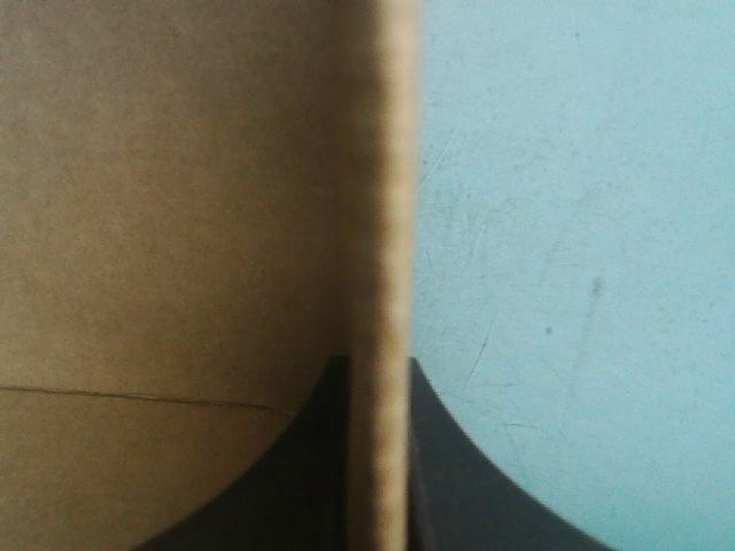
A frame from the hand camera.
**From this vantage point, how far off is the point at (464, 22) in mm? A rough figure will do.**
Somewhere near 329 millimeters.

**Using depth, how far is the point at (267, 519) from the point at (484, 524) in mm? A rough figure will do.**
24 millimeters or so.

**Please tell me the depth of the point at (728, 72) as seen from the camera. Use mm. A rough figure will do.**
Looks like 342 millimeters.

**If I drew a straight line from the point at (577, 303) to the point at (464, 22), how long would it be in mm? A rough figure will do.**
Straight line: 174 millimeters.

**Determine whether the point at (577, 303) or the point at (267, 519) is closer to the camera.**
The point at (267, 519) is in front.

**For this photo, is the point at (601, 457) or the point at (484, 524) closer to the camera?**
I'd say the point at (484, 524).

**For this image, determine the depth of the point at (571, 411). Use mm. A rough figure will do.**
316 millimeters or so.

